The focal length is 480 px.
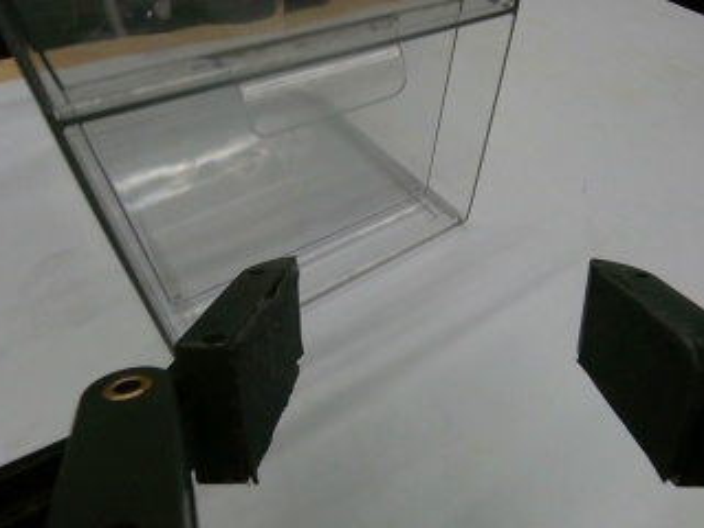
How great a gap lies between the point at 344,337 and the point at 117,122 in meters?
0.12

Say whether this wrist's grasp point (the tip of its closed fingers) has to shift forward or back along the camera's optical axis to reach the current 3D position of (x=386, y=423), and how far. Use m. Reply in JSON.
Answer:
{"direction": "forward", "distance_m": 0.069}

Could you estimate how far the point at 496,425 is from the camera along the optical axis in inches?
7.07

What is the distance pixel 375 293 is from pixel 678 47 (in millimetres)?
404

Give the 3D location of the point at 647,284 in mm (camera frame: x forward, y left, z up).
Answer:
(81, -53, -4)

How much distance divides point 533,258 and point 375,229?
0.08m

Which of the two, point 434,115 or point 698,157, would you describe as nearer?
point 434,115

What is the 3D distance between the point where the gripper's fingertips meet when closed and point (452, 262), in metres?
0.13

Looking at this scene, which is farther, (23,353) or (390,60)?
(23,353)

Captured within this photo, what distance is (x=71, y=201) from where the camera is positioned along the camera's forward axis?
26.2 cm

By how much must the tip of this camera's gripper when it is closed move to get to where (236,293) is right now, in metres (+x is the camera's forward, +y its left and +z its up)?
(-0.026, 0.040, 0.002)

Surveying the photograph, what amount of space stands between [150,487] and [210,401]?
1.9 cm

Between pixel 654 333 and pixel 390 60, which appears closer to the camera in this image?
pixel 654 333

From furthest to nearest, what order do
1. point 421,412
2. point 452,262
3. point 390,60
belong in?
1. point 452,262
2. point 421,412
3. point 390,60

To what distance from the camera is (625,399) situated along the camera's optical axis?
0.258 feet

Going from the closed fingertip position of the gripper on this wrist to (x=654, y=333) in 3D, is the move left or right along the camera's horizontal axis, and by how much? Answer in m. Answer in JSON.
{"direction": "right", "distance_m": 0.028}

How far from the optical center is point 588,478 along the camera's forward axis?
0.17 m

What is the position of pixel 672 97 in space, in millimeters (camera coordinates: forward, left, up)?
(348, -249, 130)

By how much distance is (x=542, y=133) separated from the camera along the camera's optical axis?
0.31 m

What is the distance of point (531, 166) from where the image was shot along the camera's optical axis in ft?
0.94

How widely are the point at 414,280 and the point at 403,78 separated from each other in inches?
3.72

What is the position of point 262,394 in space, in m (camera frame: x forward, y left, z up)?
(0.080, 0.014, -0.022)

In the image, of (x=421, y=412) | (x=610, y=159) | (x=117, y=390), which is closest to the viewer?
(x=117, y=390)

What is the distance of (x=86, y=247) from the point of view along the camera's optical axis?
24.0cm

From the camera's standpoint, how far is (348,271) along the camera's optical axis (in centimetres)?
23.1

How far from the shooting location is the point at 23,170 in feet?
0.91
